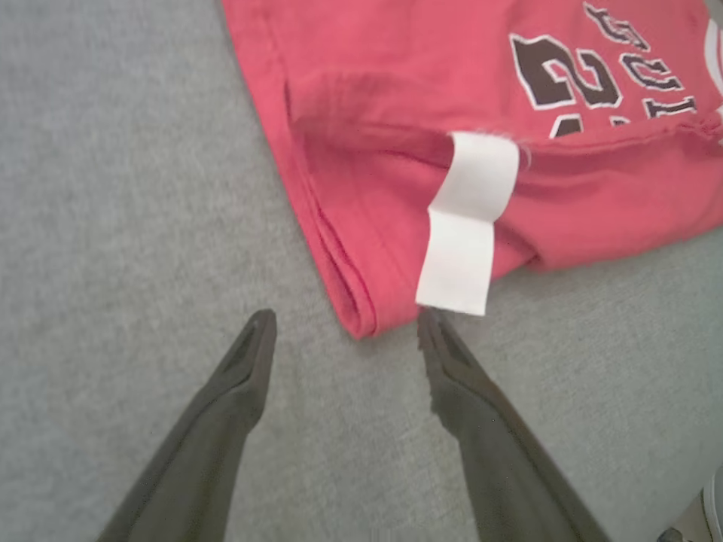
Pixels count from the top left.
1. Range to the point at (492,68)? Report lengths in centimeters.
17.4 cm from the camera.
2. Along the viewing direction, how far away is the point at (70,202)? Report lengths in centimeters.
The depth is 10.3 cm.
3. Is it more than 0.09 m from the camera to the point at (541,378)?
yes
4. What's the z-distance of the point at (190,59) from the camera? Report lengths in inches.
About 5.1 in from the camera.
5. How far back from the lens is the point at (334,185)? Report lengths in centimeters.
The point at (334,185) sits about 12.8 cm away.
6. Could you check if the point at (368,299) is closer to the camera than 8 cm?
no
